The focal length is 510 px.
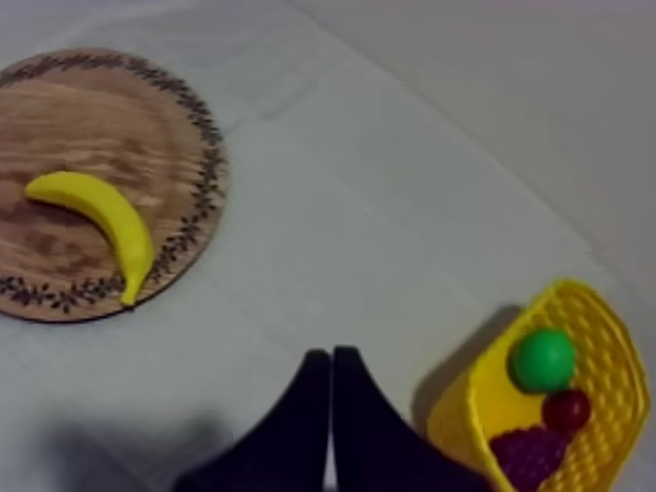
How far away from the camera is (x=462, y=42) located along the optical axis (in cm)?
55.8

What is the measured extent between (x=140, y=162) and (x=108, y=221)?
0.290 feet

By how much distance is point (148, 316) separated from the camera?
0.393m

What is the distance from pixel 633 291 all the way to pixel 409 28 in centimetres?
46.5

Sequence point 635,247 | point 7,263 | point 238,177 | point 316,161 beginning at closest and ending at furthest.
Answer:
point 7,263 < point 238,177 < point 316,161 < point 635,247

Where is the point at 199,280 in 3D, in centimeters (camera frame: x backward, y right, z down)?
(-42.2, -10.9, 2.9)

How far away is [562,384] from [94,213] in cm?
45.7

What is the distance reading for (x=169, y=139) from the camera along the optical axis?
466mm

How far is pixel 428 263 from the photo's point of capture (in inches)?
20.07

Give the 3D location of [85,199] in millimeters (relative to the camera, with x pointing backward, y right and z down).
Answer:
(-382, -198, -38)

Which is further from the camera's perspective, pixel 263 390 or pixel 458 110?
pixel 458 110

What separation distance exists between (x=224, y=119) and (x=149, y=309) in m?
0.213

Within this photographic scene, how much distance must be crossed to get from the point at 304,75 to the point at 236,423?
0.388 metres

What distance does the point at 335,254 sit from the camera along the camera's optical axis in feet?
1.566

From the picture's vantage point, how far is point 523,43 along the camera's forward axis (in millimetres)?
520

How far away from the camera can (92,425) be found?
0.340 metres

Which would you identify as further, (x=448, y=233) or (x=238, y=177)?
(x=448, y=233)

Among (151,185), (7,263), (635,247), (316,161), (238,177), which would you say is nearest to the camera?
(7,263)

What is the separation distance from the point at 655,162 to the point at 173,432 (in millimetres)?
576

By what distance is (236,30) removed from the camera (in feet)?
1.858

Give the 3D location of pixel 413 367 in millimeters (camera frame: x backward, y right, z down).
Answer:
(-454, 77, 111)

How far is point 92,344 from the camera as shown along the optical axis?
0.367m

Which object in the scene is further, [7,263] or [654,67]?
[654,67]
